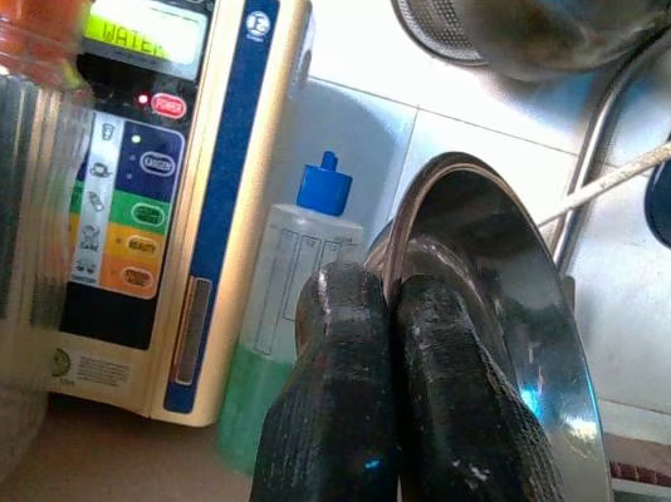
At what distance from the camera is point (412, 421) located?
0.066 metres

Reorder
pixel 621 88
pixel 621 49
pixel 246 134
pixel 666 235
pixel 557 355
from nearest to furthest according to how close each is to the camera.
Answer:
pixel 557 355
pixel 246 134
pixel 621 49
pixel 621 88
pixel 666 235

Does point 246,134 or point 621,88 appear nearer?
point 246,134

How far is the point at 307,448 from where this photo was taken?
5.7cm

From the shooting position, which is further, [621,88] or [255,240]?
[621,88]

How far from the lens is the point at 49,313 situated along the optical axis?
0.289 metres

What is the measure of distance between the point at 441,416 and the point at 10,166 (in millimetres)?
246

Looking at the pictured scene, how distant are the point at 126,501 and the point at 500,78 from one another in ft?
1.500

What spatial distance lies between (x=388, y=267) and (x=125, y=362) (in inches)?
10.19

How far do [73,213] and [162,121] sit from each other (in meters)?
0.075

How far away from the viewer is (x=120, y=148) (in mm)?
289

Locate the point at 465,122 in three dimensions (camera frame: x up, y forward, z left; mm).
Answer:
(124, 487, -125)

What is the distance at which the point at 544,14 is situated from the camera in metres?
0.349

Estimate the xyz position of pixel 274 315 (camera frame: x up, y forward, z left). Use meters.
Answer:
(-0.039, 0.304, 0.037)

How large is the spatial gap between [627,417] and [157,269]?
0.531 metres

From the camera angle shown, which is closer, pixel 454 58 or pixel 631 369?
pixel 454 58

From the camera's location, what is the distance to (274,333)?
30.6 centimetres

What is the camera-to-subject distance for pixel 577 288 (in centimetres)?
52.1

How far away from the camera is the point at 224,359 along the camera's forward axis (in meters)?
0.317

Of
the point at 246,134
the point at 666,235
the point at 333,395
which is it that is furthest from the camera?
the point at 666,235

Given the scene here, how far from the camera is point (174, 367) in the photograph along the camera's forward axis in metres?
0.314

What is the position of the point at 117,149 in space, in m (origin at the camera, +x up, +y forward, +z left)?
(0.057, 0.289, 0.123)

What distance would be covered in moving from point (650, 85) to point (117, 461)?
547 mm
